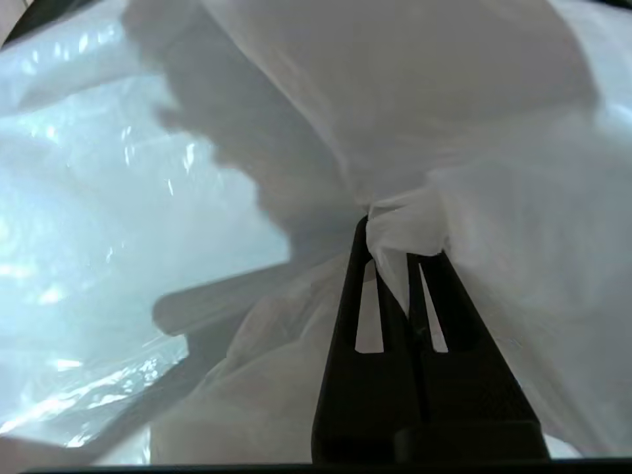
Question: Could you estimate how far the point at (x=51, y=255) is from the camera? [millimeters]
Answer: About 189 millimeters

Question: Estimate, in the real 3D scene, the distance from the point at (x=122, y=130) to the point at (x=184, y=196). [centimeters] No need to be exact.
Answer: About 4 centimeters

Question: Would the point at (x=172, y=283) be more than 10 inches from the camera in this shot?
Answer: Nope

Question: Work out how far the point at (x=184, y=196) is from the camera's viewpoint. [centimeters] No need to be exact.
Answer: About 18 centimeters

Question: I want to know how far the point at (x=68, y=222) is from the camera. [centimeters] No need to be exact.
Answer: About 19 centimeters

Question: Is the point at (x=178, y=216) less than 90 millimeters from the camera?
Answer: Nope

